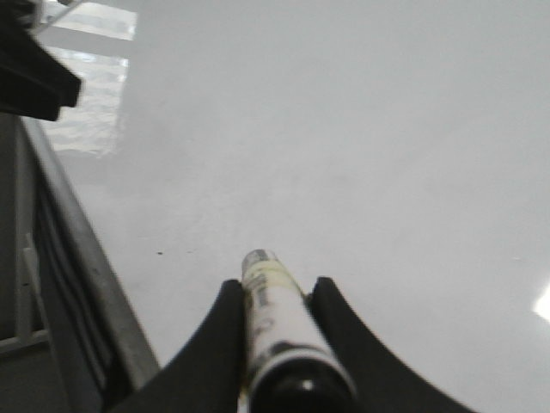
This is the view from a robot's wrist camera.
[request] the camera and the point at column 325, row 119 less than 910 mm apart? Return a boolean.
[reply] True
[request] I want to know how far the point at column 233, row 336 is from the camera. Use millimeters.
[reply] ~82 mm
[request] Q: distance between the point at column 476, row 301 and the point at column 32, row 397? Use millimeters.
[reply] ~1183 mm
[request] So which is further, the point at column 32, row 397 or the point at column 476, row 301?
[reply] The point at column 32, row 397
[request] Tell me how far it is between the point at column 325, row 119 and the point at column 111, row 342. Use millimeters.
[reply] ~245 mm
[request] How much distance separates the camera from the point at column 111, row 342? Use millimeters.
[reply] ~313 mm
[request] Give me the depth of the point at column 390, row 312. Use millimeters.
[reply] ~255 mm
